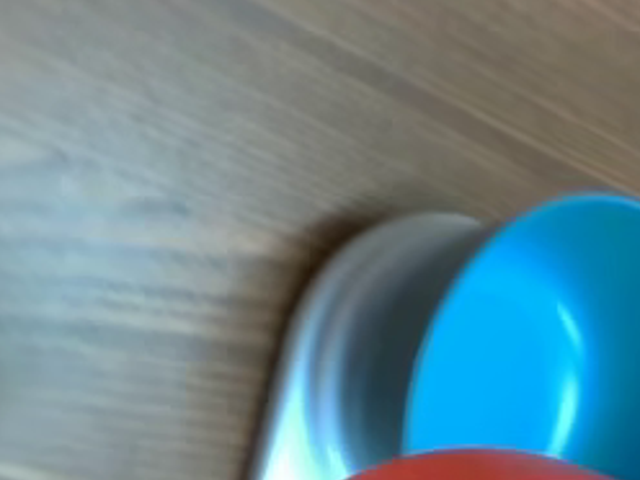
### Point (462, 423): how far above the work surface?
Its height is 1.6 in.

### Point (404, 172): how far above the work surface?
It's 0.0 in up.

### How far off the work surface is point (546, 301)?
Its height is 1.9 in.

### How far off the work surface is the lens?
It's 12.5 in up.

